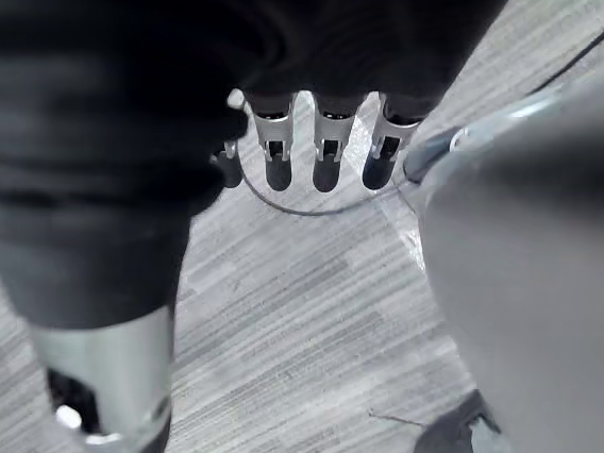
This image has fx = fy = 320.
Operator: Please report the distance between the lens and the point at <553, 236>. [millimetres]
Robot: 134 mm
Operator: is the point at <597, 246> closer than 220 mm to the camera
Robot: Yep
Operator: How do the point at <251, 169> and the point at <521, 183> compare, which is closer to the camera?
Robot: The point at <521, 183>
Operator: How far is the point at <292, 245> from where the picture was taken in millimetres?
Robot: 564 mm
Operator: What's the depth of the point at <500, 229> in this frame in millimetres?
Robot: 158 mm
